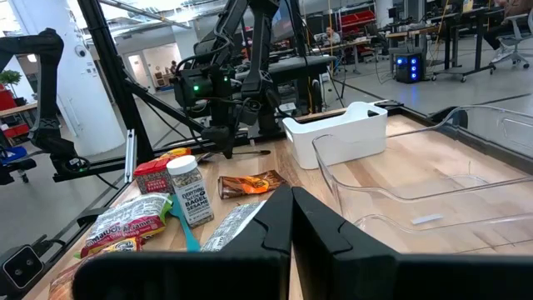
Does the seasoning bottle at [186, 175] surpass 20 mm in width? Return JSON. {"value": true}
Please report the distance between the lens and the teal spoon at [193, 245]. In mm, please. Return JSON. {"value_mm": 391}
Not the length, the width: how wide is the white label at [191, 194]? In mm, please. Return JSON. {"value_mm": 42}
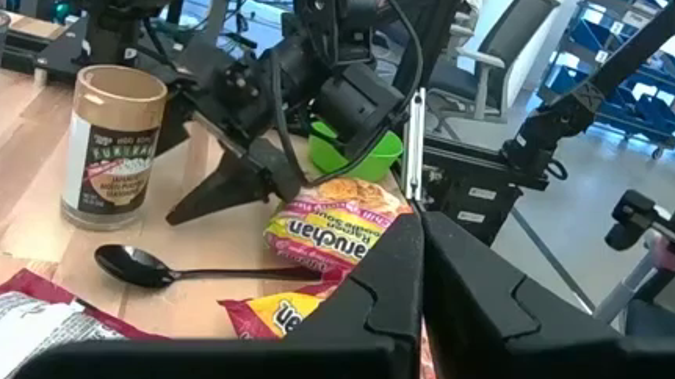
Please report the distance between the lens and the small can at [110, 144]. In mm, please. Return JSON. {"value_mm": 349}
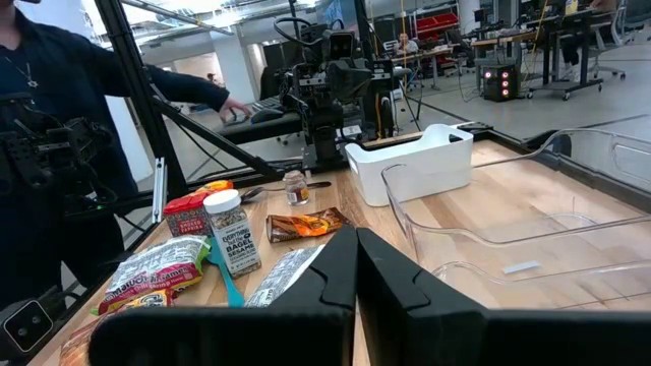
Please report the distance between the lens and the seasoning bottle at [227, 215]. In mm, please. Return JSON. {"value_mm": 408}
